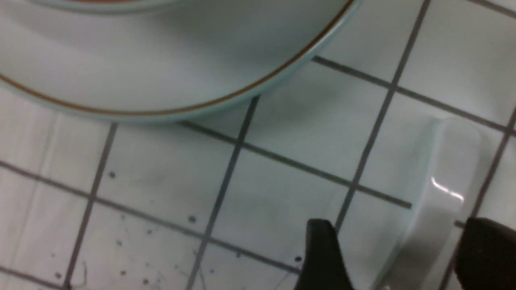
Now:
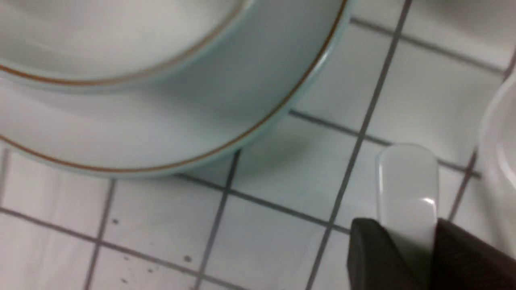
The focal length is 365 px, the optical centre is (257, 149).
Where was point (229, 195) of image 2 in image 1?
[241, 150]
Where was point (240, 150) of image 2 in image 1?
[258, 97]
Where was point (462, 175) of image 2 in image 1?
[501, 133]
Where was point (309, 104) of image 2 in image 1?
[336, 48]
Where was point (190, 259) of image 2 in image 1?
[195, 220]
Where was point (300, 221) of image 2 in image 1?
[320, 181]
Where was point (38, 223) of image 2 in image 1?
[24, 174]
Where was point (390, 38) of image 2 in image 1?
out of view
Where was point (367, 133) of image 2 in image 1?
[399, 85]
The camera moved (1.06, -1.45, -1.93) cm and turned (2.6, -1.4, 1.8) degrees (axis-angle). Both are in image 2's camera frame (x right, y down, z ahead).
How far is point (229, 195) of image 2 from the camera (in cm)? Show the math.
Same point in image 1: (241, 150)
Lens distortion: small
With the camera's turn undone = (241, 150) rotated by (-2.6, 1.4, -1.8) degrees = (250, 167)
Shift in y = 167 - 195 = -28 px
Pixels from centre = 167 - 149 = 18 px
Depth = (focal length · move down - pixels from centre · move ahead) / shift = (365 · (-1.45) - 18 · (-1.93)) / (-28) = (-529.25 - (-34.74)) / (-28) = -494.51 / (-28) = 17.7 cm
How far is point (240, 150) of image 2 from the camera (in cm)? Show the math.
Same point in image 1: (258, 97)
Lens distortion: small
With the camera's turn undone = (258, 97) rotated by (-2.6, 1.4, -1.8) degrees = (266, 114)
Shift in y = 114 - 150 = -36 px
Pixels from centre = 114 - 149 = -35 px
Depth = (focal length · move down - pixels from centre · move ahead) / shift = (365 · (-1.45) - (-35) · (-1.93)) / (-36) = (-529.25 - 67.55) / (-36) = -596.8 / (-36) = 16.6 cm
